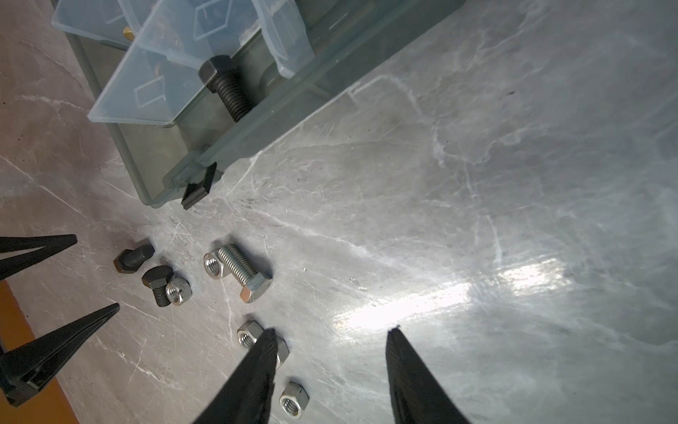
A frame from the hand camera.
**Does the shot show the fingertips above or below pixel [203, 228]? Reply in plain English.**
In the shot, the fingertips are below pixel [203, 228].

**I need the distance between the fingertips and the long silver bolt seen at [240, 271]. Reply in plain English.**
The long silver bolt seen at [240, 271] lies roughly 0.129 m from the fingertips.

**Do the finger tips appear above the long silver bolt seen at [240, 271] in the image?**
No.

